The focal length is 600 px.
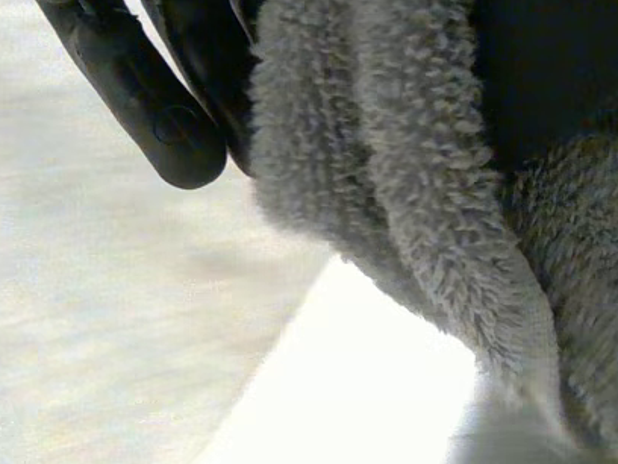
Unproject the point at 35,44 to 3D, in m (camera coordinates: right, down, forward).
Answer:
(-0.241, -0.165, 0.520)

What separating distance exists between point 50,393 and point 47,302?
7.3 centimetres

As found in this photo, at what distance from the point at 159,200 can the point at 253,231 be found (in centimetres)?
9.3

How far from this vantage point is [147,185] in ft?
1.788

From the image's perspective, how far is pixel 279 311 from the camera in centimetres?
57.9

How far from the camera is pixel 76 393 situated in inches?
19.87

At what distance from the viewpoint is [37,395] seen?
49.4 cm

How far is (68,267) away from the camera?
0.514m

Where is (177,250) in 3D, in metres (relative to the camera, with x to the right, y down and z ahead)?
(-0.119, 0.017, 0.550)

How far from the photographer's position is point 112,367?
1.699 feet

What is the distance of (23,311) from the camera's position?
0.497 m

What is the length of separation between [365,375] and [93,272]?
0.851 feet

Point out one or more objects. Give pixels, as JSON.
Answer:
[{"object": "grey towel", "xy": [420, 150]}]

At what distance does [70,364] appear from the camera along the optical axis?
0.505 m

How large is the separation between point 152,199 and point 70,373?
0.161 meters
